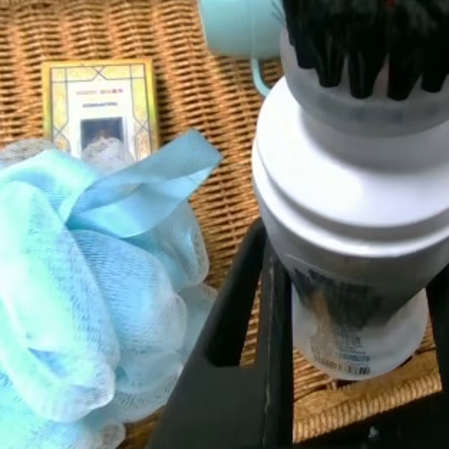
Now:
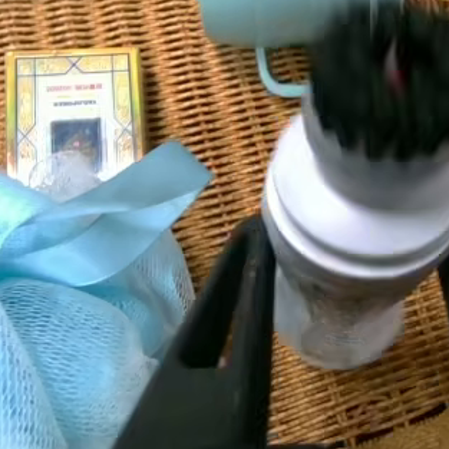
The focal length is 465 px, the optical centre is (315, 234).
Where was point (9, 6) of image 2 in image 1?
[40, 23]
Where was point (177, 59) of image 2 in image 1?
[183, 68]
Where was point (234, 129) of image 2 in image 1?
[232, 127]
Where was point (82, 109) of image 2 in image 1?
[106, 110]
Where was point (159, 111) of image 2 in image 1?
[169, 112]
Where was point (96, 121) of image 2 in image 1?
[118, 119]
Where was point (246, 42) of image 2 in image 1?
[242, 53]
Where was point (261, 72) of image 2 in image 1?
[255, 79]
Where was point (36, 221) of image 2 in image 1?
[96, 187]
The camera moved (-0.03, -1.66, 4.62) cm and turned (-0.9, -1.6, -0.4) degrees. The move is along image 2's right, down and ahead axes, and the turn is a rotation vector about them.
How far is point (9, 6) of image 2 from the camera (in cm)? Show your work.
In image 1: (40, 23)
Lens distortion: small
Corrected for the turn = (40, 23) rotated by (0.9, 1.6, 0.4) degrees = (57, 16)
Parallax in x = 57 - 9 = 48 px
Pixels from centre = 57 - 315 = -258 px
Depth = (focal length * move right - pixels from centre * move ahead) / parallax = (465 * (-0.03) - (-258) * 4.62) / 48 = (-13.95 - (-1191.96)) / 48 = 1178.01 / 48 = 24.5 cm
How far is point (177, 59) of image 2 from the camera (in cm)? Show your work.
In image 1: (183, 68)
Lens distortion: small
Corrected for the turn = (183, 68) rotated by (0.9, 1.6, 0.4) degrees = (197, 60)
Parallax in x = 197 - 177 = 20 px
Pixels from centre = 197 - 315 = -118 px
Depth = (focal length * move right - pixels from centre * move ahead) / parallax = (465 * (-0.03) - (-118) * 4.62) / 20 = (-13.95 - (-545.16)) / 20 = 531.21 / 20 = 26.6 cm
